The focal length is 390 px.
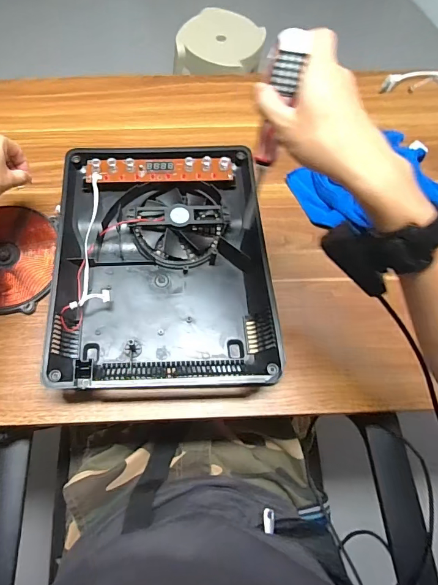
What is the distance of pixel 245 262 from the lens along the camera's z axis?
0.533 meters

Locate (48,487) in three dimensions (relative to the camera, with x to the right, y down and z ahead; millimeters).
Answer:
(-314, 349, 680)

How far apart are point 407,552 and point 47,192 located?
0.685 meters

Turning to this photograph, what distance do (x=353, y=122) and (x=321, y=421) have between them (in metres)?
0.581

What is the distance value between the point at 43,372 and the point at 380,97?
2.433 feet

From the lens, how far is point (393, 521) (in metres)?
0.543

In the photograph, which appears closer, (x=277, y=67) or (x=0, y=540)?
(x=277, y=67)

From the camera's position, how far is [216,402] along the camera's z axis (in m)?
0.488

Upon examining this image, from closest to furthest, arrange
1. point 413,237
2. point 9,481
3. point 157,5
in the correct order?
point 413,237, point 9,481, point 157,5

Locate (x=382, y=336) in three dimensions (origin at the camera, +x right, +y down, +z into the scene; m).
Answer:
(0.194, 0.051, 0.516)

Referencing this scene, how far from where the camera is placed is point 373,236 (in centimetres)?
33.6

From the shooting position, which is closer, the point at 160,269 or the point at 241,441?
the point at 160,269

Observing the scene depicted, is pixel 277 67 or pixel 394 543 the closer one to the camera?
pixel 277 67

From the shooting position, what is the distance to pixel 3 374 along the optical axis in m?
0.459

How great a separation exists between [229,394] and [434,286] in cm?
25.9

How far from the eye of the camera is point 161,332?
1.590 feet

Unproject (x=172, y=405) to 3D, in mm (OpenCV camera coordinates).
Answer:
(-62, 136, 481)

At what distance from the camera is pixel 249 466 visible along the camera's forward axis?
0.601m

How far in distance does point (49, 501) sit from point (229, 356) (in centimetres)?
47.0

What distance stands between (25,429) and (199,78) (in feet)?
2.136

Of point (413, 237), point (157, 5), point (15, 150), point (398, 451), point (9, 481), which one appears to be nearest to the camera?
point (413, 237)

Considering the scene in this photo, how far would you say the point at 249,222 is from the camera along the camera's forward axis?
0.549 metres

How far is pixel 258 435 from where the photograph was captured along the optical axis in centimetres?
62.7
